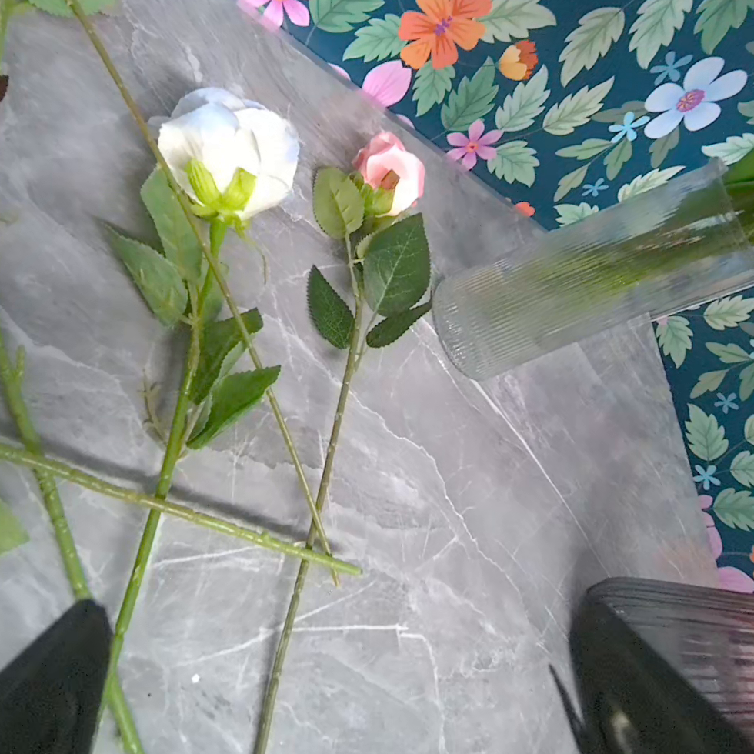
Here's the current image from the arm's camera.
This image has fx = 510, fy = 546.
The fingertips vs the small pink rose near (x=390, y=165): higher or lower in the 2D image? Lower
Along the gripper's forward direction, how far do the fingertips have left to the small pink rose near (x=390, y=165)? ~318 millimeters
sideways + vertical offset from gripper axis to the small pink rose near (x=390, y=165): Right: 30 millimeters, then up: 21 millimeters
